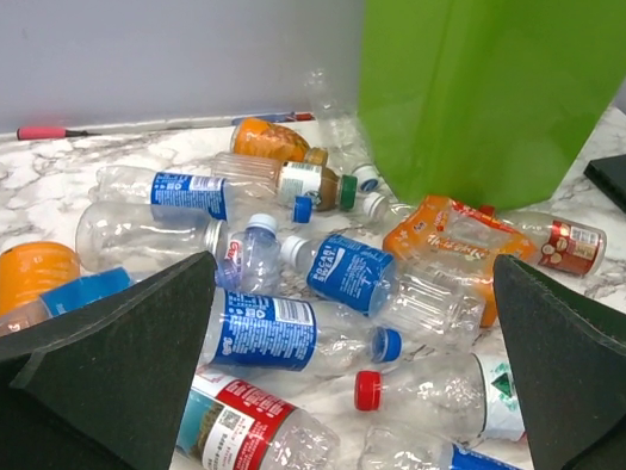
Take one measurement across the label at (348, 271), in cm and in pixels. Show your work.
Actual size ≈ 6.8 cm
Endpoints: (316, 257), (378, 284)
Size in the image = √((378 − 316)² + (284 − 257)²) = 68 px
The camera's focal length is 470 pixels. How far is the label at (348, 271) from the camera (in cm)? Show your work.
Depth = focal length × actual size ÷ size in the image = 470 × 6.8 ÷ 68 = 47.0 cm
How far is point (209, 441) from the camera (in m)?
0.318
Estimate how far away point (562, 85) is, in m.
0.490
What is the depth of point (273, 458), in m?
0.309
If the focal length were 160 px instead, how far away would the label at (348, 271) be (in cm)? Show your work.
Depth = focal length × actual size ÷ size in the image = 160 × 6.8 ÷ 68 = 16.0 cm
